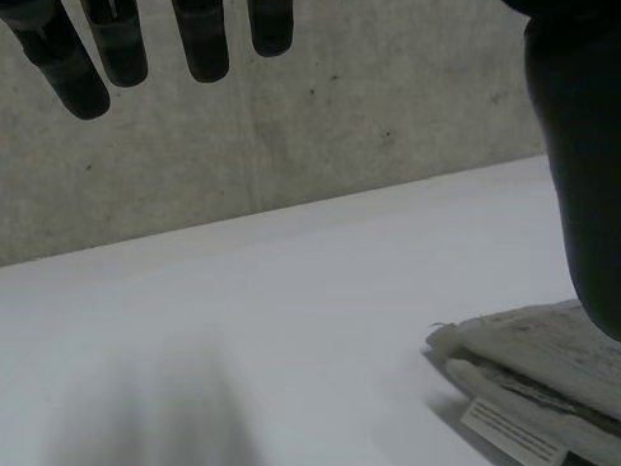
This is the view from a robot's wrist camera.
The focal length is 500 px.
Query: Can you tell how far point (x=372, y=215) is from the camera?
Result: That's 0.622 metres.
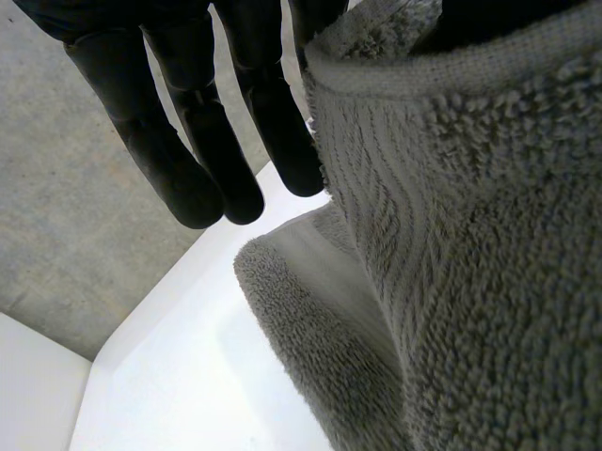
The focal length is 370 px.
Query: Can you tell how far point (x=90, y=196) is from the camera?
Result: That's 0.542 metres.
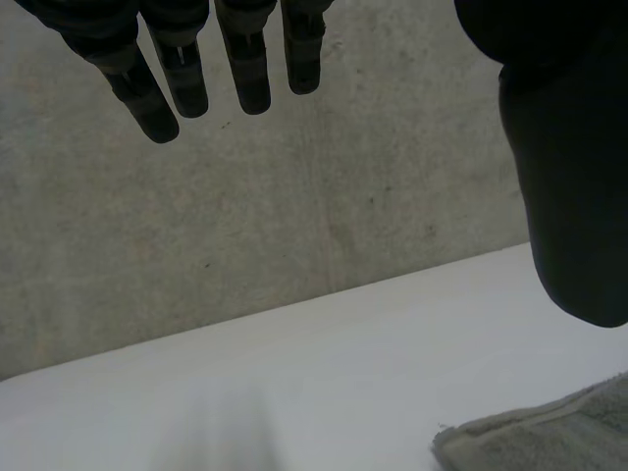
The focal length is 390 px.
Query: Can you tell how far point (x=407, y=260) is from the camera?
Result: That's 0.731 metres.
